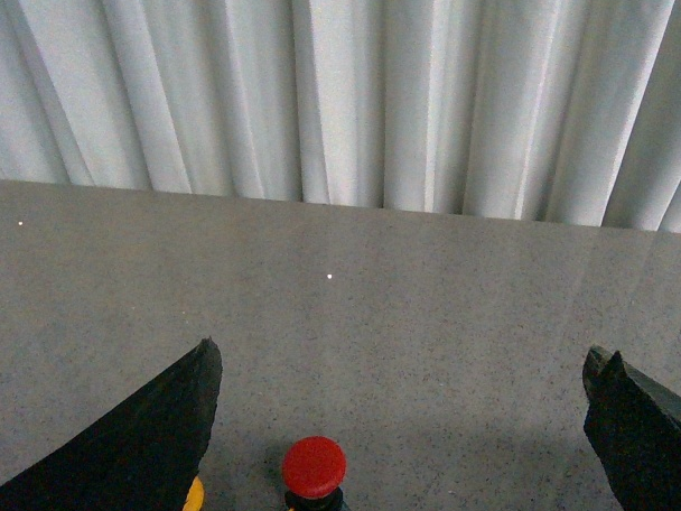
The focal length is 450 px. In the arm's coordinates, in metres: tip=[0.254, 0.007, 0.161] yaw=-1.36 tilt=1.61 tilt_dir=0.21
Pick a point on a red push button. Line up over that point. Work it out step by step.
Red push button: pixel (315, 471)
Going straight down, the gripper lands: below the image
Gap right in the image ≈ -0.030 m
Gap up in the image ≈ 0.092 m
Image right, in the arm's axes = (cos(yaw), sin(yaw)) = (cos(-1.36), sin(-1.36)) = (0.209, -0.978)
Image up, in the arm's axes = (-sin(yaw), cos(yaw)) = (0.978, 0.209)
Move = gap right × image right + gap up × image up = -0.030 × (0.209, -0.978) + 0.092 × (0.978, 0.209) = (0.084, 0.049) m
Target = tip + move = (0.254, 0.007) + (0.084, 0.049) = (0.338, 0.056) m
Length of the move = √(0.084² + 0.049²) = 0.097 m
Lined up already (within 0.02 m)? 0.097 ≥ 0.02, so no
